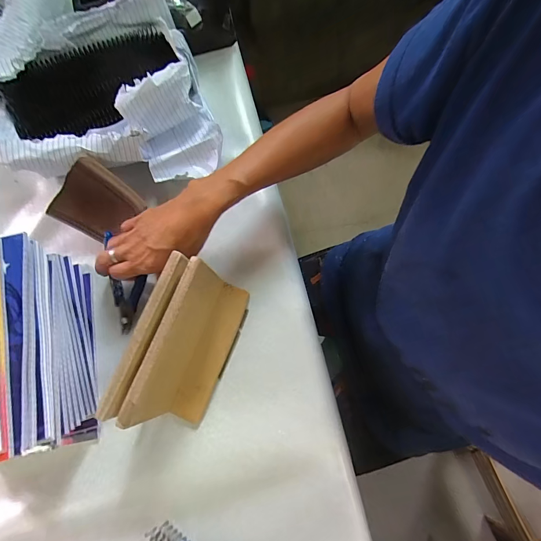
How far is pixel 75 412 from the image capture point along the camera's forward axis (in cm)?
34.6

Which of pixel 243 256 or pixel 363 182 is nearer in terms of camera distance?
pixel 243 256

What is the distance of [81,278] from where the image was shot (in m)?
0.421

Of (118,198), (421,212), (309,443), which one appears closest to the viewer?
(421,212)

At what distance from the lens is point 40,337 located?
0.328 metres

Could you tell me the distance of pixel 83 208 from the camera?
15.69 inches

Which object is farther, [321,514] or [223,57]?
[223,57]

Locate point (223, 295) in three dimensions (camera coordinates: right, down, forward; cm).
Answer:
(-5.6, 3.0, 39.5)

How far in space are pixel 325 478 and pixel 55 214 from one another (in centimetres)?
43.6

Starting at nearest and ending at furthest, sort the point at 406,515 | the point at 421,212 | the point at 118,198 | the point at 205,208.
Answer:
the point at 421,212 < the point at 205,208 < the point at 118,198 < the point at 406,515

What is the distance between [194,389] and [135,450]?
0.301 ft

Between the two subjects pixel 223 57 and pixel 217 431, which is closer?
pixel 217 431

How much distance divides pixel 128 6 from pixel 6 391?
457mm

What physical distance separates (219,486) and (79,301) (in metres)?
0.272

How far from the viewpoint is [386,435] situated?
1.605ft

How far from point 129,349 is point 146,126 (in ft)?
0.980

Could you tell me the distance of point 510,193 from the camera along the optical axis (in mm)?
193

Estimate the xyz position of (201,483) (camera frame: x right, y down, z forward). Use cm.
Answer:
(-7.3, 22.7, 35.0)

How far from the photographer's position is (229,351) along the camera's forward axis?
1.274 ft

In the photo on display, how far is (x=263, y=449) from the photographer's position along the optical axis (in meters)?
0.355

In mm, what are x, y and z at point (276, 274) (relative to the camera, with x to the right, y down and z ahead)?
(7, 5, 412)

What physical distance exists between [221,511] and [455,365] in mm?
277

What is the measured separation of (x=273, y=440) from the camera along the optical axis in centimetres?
35.8
